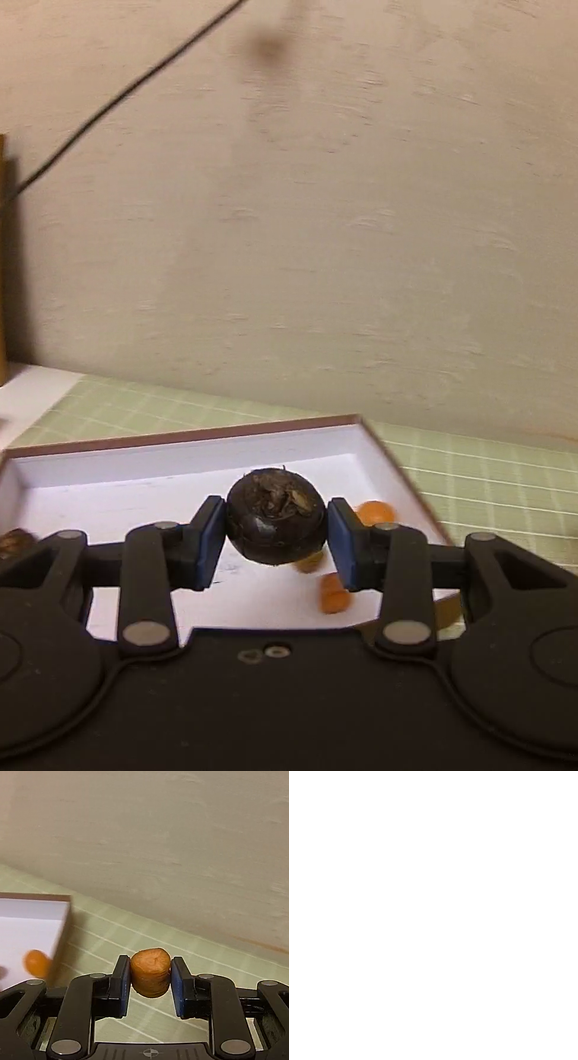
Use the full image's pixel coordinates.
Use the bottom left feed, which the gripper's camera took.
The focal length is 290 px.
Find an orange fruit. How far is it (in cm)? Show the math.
Position in the image: (150, 972)
Edge pixels: (151, 948), (151, 998)
Apparent span = 998 − 948 = 50 px
Actual span ≈ 2.3 cm
Depth = focal length × actual span ÷ apparent span = 290 × 2.3 ÷ 50 = 13.3 cm
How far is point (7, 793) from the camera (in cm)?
48.7
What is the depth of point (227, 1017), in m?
0.071
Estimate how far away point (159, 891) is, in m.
0.423
